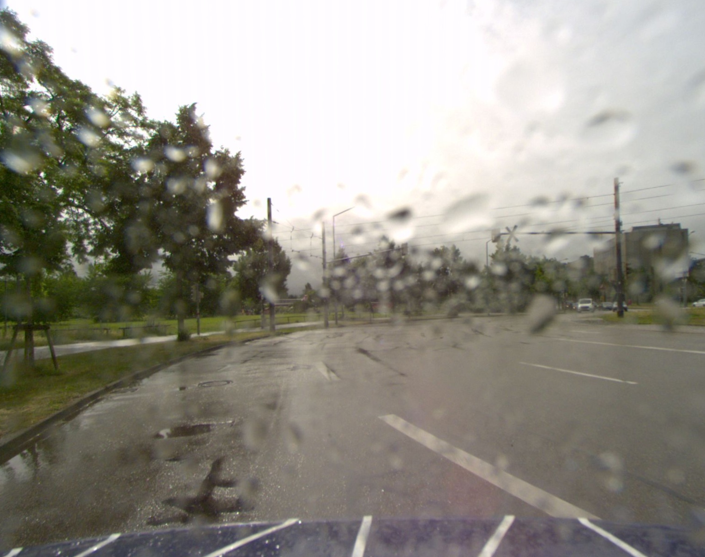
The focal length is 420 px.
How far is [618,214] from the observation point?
25.6 meters

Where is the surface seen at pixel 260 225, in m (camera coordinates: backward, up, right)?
(-20.84, 2.54, -4.40)

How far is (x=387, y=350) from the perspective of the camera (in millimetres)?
14601

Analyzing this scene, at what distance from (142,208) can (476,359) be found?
15.6 meters

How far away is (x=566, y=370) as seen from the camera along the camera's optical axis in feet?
28.7

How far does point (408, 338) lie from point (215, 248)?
404 inches

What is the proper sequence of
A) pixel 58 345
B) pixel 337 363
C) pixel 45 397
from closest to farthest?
pixel 45 397 < pixel 337 363 < pixel 58 345

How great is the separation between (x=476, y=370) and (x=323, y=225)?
2711 centimetres

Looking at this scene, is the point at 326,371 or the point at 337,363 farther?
the point at 337,363

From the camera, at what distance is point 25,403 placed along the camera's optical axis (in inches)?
302

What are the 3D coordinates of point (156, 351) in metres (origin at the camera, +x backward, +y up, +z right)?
(-17.09, -2.95, -7.85)

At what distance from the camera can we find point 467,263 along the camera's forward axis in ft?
164

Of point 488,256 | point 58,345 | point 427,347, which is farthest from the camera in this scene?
point 488,256

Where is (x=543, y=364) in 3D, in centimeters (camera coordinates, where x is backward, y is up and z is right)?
(-990, -208, 466)

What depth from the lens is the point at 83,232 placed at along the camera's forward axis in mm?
22772

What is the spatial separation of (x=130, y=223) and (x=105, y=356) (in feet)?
20.8

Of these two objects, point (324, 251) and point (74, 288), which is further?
point (74, 288)

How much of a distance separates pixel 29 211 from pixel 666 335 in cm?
1970

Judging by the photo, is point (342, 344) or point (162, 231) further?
point (162, 231)

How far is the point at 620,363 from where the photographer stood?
929cm

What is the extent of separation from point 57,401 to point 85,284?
6071 cm

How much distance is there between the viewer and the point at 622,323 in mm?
21526

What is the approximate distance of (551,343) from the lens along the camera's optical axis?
14049 mm
